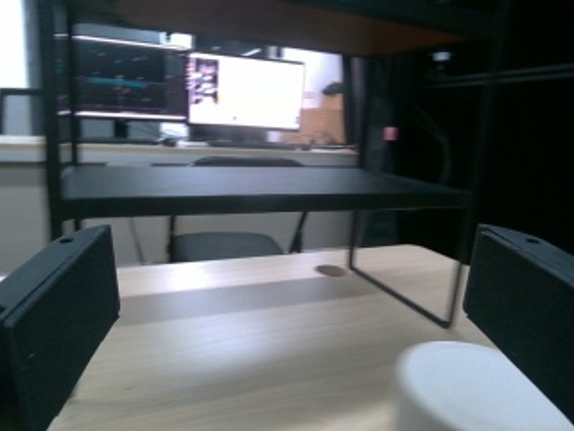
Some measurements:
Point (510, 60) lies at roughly one hundred thirty centimetres from the camera.
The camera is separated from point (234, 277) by fifty-four centimetres.
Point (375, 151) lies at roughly one hundred sixty-six centimetres from the camera.
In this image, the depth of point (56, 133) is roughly twenty-three centimetres.
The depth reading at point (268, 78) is one hundred ninety-five centimetres.
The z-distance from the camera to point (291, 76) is one hundred ninety-nine centimetres.
